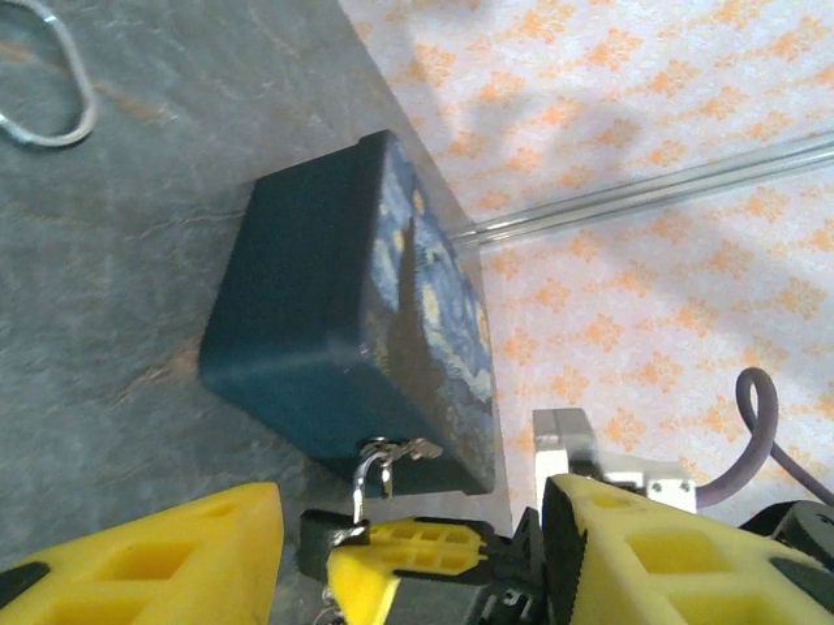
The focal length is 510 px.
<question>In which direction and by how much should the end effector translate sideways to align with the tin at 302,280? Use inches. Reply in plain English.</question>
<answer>The TCP must translate sideways to align with the tin at 302,280, by 1.7 in left.</answer>
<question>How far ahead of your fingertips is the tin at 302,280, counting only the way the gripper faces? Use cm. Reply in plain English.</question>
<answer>Measured along the approach axis, the fingertips are short of the tin at 302,280 by 11.4 cm.</answer>
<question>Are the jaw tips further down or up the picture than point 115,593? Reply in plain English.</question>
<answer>In the picture, the jaw tips appear further up.</answer>
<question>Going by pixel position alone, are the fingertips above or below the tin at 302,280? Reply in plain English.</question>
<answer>In the 2D image, the fingertips are below the tin at 302,280.</answer>
